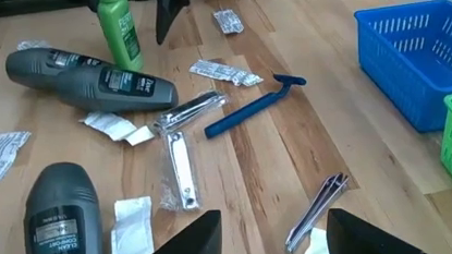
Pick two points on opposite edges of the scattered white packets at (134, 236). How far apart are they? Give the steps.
True size ≈ 2.8 cm
Edge pixels: (112, 238), (152, 236)
Size in pixels = √((152 - 112)² + (238 - 236)²) = 40 px
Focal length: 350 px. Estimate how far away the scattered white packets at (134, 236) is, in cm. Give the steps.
Distance = focal length × true size / size in pixels = 350 × 2.8 / 40 = 24.5 cm
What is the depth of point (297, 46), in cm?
44.0
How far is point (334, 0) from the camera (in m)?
0.534
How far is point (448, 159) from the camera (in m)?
0.277
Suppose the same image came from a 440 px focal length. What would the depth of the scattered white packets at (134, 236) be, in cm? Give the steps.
Distance = focal length × true size / size in pixels = 440 × 2.8 / 40 = 30.8 cm
